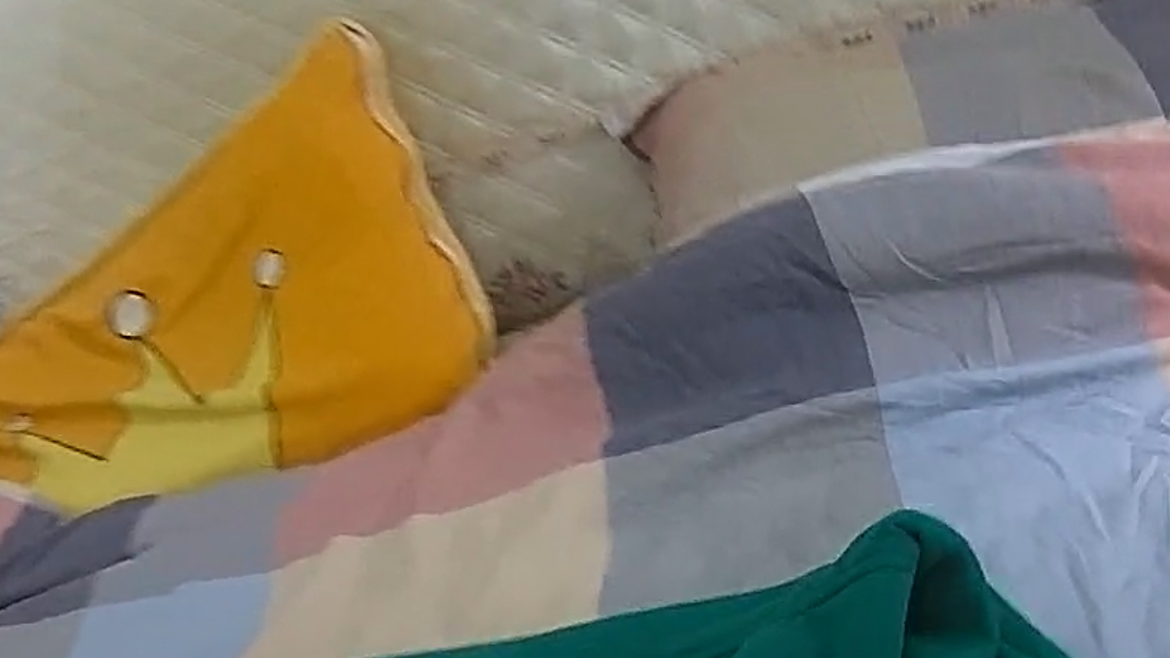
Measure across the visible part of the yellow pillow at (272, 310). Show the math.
Real span ≈ 44.7 cm
Edge pixels: (51, 501), (426, 179)
Span in pixels = √((426 - 51)² + (501 - 179)²) = 494 px
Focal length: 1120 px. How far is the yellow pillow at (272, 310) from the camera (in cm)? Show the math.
Depth = focal length × real span / span in pixels = 1120 × 44.7 / 494 = 101.3 cm
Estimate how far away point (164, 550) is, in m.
0.829
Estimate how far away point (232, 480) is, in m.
0.883
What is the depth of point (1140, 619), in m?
0.429
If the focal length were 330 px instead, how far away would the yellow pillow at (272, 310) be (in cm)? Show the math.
Depth = focal length × real span / span in pixels = 330 × 44.7 / 494 = 29.9 cm
